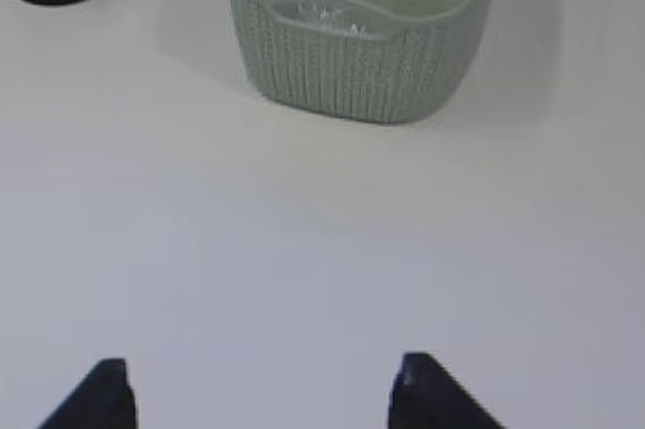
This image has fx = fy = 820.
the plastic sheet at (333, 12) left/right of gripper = right
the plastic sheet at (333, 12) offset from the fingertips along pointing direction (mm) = 360
